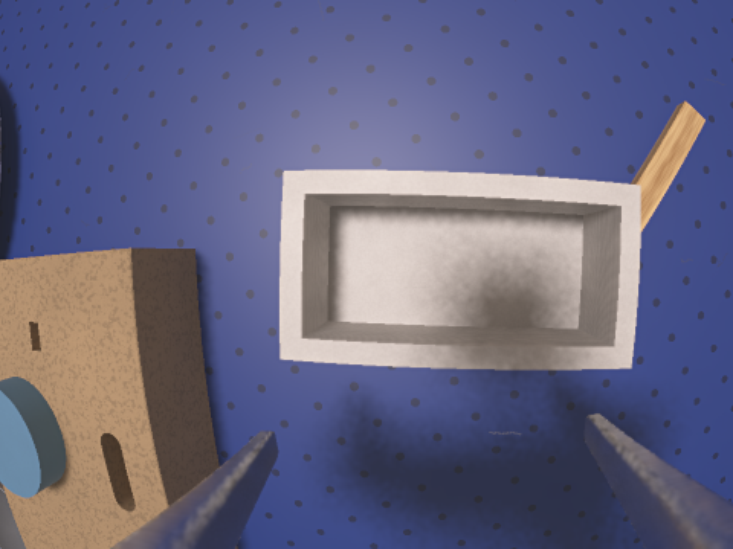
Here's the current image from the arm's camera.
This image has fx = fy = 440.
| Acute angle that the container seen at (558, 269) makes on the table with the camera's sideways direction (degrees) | 2 |
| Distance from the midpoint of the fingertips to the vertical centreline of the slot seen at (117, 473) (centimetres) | 13 |
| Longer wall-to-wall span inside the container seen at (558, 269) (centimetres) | 10 |
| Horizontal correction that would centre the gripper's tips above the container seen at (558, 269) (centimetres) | 4 |
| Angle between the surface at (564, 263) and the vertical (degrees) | 90 |
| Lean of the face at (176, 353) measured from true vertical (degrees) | 0 |
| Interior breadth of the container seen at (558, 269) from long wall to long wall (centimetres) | 5 |
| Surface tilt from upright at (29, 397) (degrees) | 0 |
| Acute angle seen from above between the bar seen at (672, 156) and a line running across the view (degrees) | 54 |
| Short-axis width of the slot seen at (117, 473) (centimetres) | 1 |
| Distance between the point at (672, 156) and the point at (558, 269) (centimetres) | 7 |
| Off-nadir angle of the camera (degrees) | 8 |
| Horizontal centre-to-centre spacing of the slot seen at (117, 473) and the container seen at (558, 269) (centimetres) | 15 |
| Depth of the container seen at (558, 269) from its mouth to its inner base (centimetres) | 4 |
